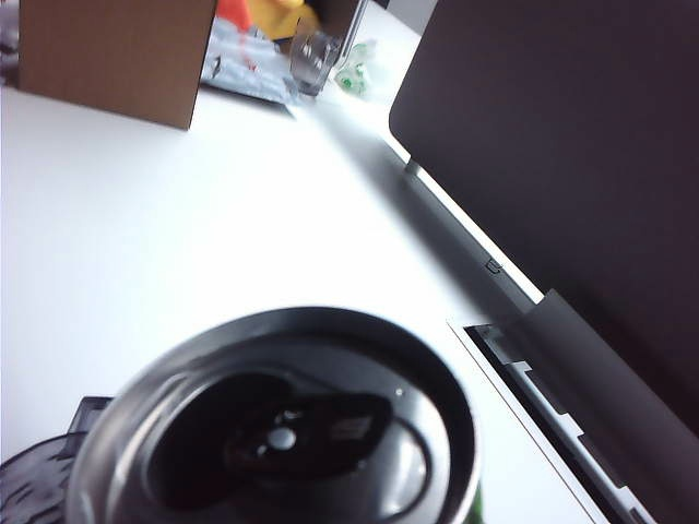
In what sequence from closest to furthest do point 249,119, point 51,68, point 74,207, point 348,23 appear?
point 74,207 < point 51,68 < point 249,119 < point 348,23

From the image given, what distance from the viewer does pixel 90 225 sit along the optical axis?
40.5cm

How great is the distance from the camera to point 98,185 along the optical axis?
0.449 meters

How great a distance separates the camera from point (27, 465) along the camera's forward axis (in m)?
0.170

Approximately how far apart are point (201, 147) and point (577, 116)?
1.350 ft

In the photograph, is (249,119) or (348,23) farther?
(348,23)

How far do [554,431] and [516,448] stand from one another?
0.053 metres

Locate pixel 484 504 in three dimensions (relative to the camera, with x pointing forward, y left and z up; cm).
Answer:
(34.5, -8.9, -16.9)

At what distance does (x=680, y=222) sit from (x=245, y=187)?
0.422 meters

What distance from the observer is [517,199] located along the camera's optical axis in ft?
1.912

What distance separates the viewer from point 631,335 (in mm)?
474

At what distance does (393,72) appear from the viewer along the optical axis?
0.924m

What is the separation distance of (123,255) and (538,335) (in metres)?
0.403

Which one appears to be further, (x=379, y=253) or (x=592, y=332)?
(x=379, y=253)

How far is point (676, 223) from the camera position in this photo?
0.443 meters

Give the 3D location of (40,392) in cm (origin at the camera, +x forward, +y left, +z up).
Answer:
(28.6, 18.0, -7.6)

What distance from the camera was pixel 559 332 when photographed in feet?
1.648

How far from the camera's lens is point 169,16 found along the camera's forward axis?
49.8 centimetres

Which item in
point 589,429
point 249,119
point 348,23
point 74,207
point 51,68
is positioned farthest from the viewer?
point 348,23

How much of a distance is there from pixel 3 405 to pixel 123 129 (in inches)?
13.82

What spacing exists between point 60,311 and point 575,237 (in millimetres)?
471

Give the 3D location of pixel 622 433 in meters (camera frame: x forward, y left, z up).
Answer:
(0.450, -0.240, -0.156)

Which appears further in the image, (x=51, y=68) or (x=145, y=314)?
(x=51, y=68)
